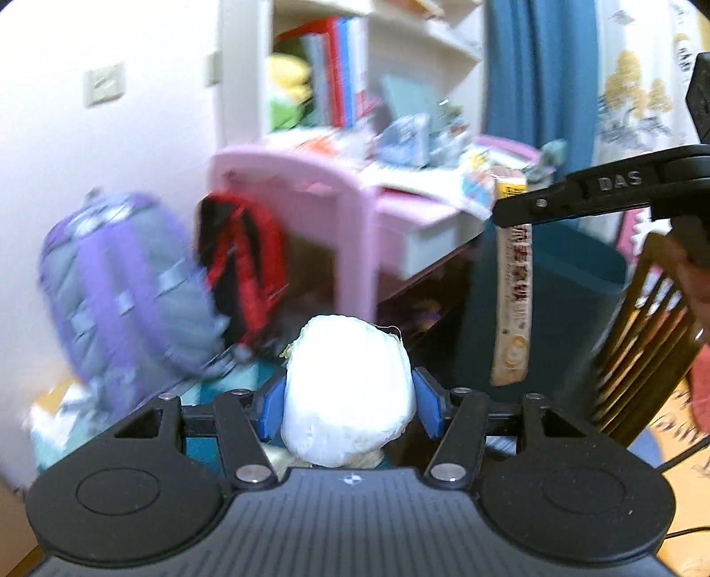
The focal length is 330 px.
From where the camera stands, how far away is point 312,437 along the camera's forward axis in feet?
0.329

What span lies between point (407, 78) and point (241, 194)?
0.821m

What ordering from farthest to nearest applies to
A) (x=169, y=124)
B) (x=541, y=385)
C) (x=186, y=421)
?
1. (x=169, y=124)
2. (x=541, y=385)
3. (x=186, y=421)

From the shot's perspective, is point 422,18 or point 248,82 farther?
point 422,18

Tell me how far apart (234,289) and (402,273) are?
35.4 cm

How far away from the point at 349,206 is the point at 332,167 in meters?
0.063

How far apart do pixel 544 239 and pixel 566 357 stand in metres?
0.238

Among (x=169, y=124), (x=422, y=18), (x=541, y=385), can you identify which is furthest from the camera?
(x=422, y=18)

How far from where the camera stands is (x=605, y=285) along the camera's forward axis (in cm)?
28.4

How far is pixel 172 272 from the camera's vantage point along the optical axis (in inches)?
22.92

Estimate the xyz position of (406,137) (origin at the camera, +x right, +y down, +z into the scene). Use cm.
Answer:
(9.8, -28.2, 54.0)

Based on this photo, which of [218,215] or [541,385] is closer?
[541,385]

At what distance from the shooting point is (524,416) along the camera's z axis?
0.078m

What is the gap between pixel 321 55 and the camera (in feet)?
1.899

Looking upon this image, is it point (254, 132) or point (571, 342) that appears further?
point (254, 132)

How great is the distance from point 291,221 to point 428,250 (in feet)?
0.866

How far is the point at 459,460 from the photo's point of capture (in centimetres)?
6.2

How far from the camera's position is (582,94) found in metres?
0.851

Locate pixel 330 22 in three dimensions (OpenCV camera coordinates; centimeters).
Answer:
(-4.5, -58.4, 53.2)

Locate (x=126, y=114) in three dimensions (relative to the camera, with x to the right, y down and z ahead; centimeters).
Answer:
(-47.2, -38.1, 50.1)

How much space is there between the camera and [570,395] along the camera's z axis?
1.716 ft

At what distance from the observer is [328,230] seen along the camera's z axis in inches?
21.06

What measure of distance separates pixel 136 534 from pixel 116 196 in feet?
2.228
